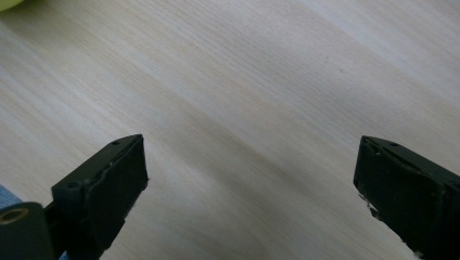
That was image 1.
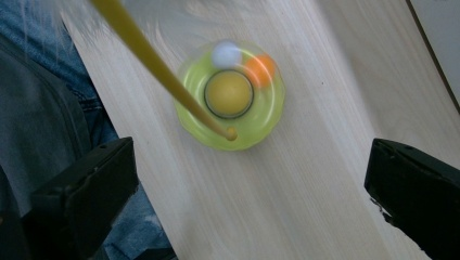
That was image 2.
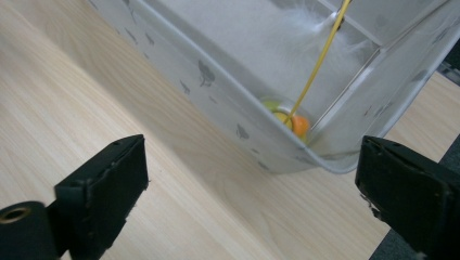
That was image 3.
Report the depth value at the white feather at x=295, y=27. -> Approximately 15.0 inches.
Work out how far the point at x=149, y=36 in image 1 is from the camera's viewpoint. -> Approximately 5.4 inches.
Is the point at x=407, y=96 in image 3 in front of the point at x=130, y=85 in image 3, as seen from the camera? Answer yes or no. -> Yes.
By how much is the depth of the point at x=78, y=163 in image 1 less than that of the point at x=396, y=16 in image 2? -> 3.3 inches.
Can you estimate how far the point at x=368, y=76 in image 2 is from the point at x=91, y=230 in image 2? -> Approximately 9.8 inches.
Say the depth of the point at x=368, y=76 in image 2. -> Approximately 8.9 inches.
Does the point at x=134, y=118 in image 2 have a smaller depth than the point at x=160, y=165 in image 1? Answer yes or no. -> No.
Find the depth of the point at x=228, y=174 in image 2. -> Approximately 9.1 inches.
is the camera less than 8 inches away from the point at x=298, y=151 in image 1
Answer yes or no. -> Yes.
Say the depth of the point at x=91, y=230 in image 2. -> Approximately 2.5 inches.
